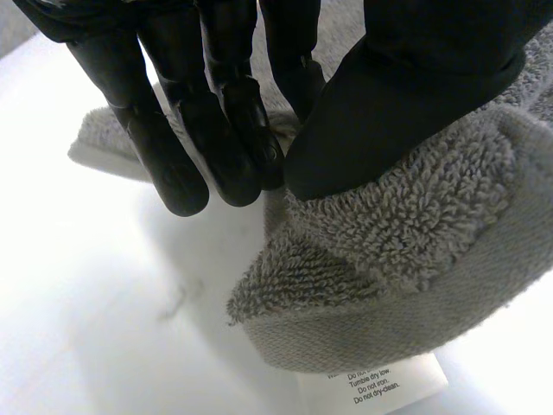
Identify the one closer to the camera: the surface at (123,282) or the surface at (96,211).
the surface at (123,282)

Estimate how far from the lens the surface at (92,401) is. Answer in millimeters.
146 millimeters

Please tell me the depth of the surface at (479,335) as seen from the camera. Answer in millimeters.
122 millimeters

